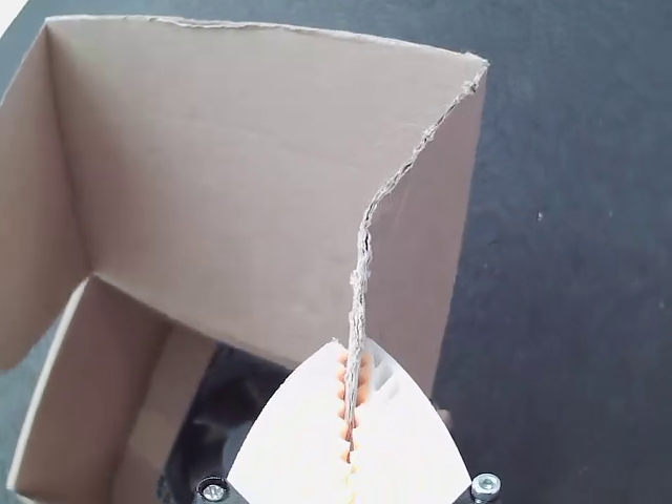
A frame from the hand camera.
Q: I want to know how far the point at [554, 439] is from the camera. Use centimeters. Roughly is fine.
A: 27 cm
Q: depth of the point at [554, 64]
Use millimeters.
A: 348 mm
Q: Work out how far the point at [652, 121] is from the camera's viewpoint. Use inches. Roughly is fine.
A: 13 in
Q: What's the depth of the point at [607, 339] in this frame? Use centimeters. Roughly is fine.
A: 28 cm
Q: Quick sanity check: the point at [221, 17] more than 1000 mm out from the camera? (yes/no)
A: no
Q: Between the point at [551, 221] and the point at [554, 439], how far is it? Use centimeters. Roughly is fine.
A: 12 cm
